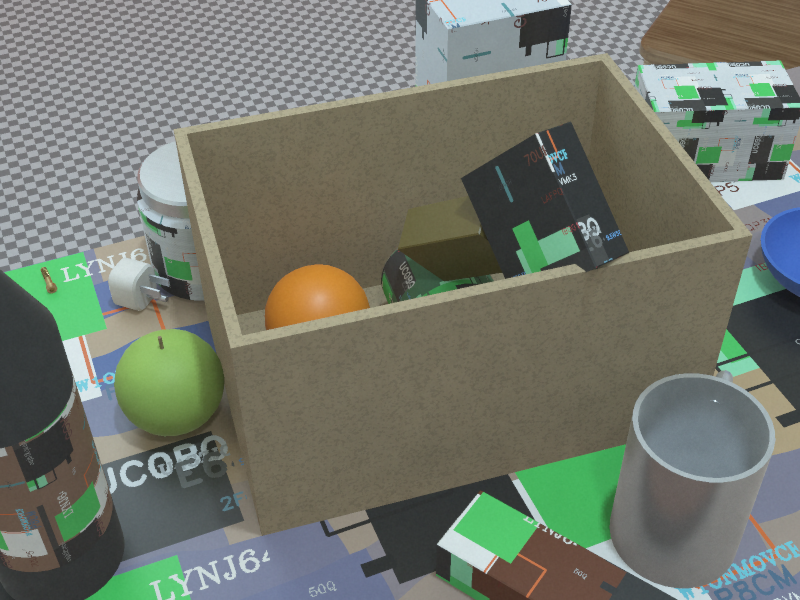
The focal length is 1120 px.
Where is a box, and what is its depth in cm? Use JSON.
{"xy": [544, 206], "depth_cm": 62.6}
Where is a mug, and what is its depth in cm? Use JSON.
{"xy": [675, 505], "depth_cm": 61.7}
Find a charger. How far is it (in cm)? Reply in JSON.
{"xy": [135, 284], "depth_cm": 81.8}
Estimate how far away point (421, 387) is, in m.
0.645
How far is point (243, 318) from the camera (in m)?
0.829
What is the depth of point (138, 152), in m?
2.527
